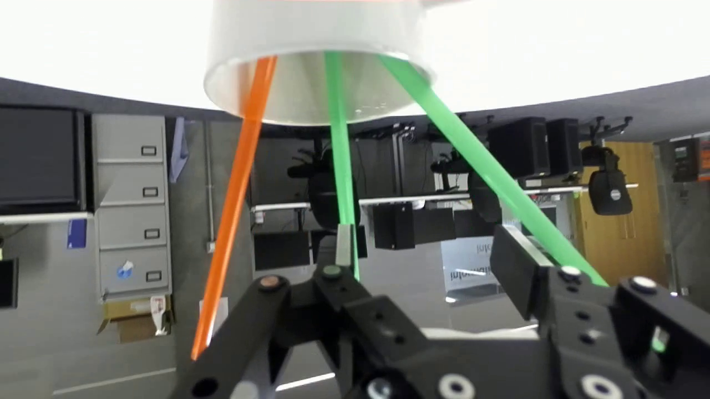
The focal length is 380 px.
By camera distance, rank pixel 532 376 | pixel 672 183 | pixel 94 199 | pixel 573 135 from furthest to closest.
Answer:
pixel 672 183, pixel 573 135, pixel 94 199, pixel 532 376

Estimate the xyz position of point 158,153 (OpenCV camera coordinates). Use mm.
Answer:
(-1437, -345, 2861)

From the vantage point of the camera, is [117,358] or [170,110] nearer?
[170,110]

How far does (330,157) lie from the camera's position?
3.189 meters

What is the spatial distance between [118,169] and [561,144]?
4003 millimetres

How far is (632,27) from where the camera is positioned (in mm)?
335

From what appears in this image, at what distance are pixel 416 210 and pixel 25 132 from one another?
3121 mm

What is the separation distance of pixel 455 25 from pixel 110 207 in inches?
119.47

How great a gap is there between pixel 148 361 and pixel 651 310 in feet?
12.128

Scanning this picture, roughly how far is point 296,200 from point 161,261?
120.4cm

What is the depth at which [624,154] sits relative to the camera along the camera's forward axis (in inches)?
209.16

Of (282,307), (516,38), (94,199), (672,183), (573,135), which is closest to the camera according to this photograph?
(282,307)

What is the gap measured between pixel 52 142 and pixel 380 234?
8.963 feet

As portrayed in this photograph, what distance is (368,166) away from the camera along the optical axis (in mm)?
3972

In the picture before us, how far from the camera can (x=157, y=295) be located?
9.240 ft

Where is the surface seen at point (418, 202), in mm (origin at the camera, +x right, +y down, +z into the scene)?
(684, 35, 3751)

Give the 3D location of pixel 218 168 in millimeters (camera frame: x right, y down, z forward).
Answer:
(-1078, -254, 3125)

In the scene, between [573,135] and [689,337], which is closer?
[689,337]

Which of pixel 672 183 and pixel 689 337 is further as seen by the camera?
pixel 672 183

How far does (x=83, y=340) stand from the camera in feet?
9.716

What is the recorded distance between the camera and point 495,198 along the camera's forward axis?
11.889 ft

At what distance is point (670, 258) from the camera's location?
5.402 meters

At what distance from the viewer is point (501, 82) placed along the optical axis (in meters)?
0.461
